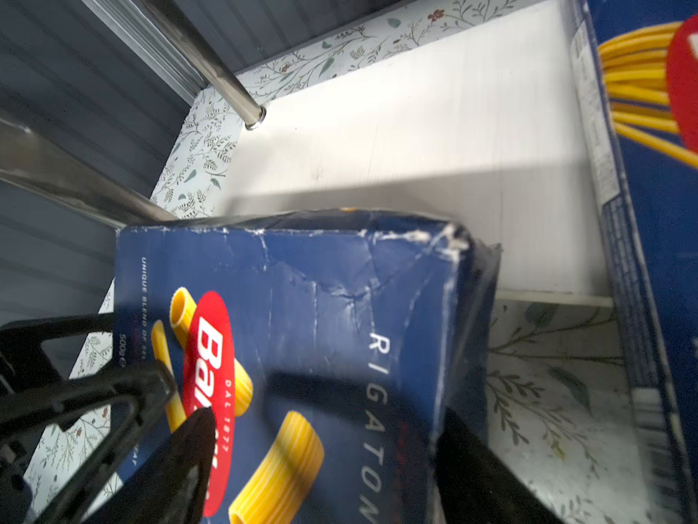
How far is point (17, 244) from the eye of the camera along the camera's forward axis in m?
0.409

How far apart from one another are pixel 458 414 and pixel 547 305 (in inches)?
5.58

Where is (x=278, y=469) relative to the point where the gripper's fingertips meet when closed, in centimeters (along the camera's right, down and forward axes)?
(-1.4, 1.6, 0.3)

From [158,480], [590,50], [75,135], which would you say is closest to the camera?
[158,480]

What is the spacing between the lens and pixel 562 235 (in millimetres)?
158

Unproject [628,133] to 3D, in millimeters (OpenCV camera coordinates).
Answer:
(114, -50, 131)

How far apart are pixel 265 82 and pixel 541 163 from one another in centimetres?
45.9

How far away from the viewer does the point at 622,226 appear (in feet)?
0.420

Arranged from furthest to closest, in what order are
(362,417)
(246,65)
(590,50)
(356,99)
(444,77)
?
(246,65) > (356,99) > (444,77) > (590,50) > (362,417)

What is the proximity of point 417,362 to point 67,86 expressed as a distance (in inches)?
27.27

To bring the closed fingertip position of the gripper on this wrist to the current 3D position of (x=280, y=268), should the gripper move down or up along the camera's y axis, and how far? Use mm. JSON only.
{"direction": "up", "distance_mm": 47}

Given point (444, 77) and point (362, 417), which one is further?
point (444, 77)

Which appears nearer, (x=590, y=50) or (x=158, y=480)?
(x=158, y=480)

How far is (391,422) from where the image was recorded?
77 mm

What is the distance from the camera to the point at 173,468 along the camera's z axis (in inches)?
2.54

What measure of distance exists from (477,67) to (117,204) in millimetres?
279

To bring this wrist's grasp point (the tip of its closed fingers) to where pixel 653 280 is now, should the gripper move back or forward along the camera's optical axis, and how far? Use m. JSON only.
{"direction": "forward", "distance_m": 0.020}

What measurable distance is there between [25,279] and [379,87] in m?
0.592

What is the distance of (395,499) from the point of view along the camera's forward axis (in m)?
0.078

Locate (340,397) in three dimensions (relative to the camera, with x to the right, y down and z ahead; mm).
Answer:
(-3, 36, 85)

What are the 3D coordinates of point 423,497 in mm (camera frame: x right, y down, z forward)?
(18, 53, 74)

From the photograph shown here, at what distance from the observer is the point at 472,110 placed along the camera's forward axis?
8.15 inches

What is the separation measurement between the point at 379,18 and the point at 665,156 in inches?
15.83

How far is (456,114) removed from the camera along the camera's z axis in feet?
0.694

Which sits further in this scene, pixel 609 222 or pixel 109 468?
pixel 609 222

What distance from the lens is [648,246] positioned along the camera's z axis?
0.388ft

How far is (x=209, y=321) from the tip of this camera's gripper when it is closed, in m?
0.059
